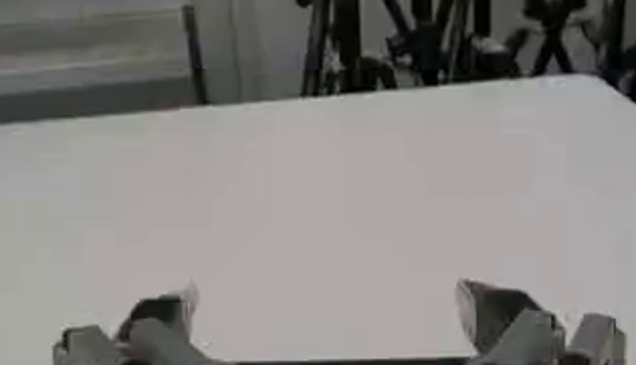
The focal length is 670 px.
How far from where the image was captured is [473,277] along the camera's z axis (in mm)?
380

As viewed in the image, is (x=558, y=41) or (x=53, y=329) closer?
(x=53, y=329)

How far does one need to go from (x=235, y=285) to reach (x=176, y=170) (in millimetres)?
185

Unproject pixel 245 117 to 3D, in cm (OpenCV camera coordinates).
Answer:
(-7.0, -6.2, 64.6)

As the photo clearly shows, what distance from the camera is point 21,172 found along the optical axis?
57.5 cm

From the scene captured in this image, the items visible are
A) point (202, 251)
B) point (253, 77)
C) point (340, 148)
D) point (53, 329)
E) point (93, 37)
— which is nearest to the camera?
point (53, 329)

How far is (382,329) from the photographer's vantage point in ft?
1.134

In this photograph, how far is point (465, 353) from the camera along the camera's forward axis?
0.324 m

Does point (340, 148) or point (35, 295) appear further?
point (340, 148)

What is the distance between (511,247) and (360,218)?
10.1cm

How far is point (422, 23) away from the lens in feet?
4.091

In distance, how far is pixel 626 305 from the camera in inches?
13.60

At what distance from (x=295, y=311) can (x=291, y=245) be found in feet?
0.234

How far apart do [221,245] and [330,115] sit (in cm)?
23.4

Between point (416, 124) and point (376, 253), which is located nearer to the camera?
point (376, 253)

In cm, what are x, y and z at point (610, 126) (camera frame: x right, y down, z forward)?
(24.3, -4.7, 55.4)

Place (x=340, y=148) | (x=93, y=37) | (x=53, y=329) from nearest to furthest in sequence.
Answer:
1. (x=53, y=329)
2. (x=340, y=148)
3. (x=93, y=37)

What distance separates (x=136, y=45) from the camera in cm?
120.8

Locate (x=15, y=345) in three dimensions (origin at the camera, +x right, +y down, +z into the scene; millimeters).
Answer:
(-163, 88, 360)

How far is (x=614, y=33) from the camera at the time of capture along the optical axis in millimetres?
1201

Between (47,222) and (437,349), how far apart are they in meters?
0.304

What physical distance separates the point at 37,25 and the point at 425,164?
3.892 feet

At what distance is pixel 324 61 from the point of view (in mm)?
1218
